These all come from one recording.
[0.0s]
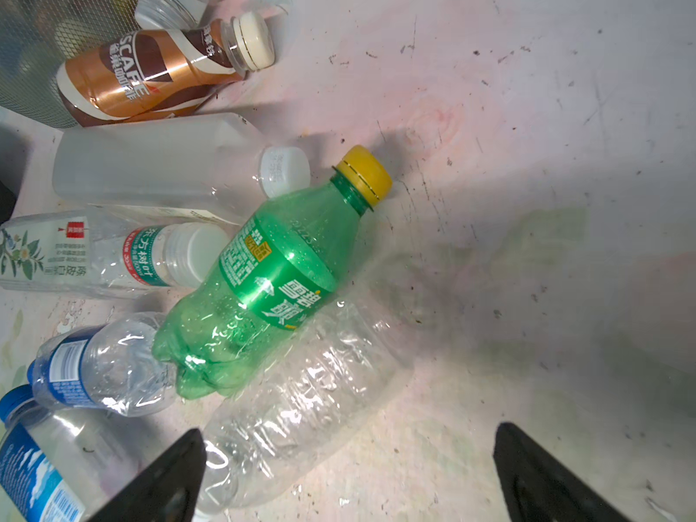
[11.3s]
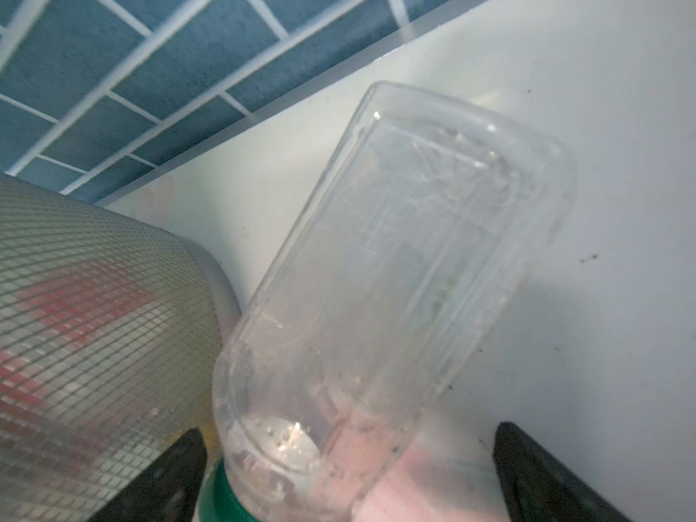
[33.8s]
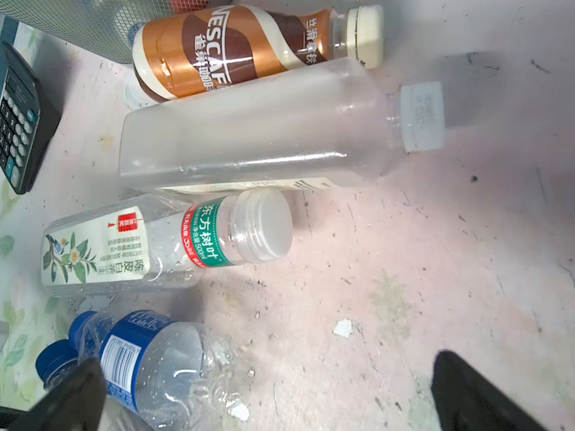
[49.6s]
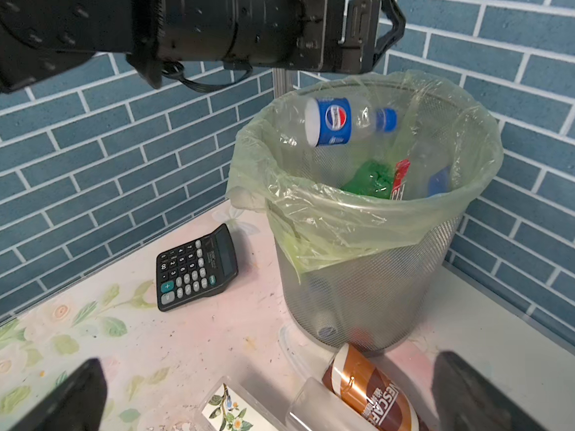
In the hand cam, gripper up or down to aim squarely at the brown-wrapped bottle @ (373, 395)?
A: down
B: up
A
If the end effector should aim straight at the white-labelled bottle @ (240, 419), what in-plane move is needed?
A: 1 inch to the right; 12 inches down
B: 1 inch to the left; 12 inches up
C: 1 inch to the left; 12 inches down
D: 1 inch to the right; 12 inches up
C
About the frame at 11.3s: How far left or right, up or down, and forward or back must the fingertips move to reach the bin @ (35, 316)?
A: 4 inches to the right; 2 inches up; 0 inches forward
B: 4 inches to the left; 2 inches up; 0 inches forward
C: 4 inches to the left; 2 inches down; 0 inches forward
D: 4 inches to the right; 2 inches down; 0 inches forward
B
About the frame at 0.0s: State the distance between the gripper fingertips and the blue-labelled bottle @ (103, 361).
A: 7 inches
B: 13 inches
A
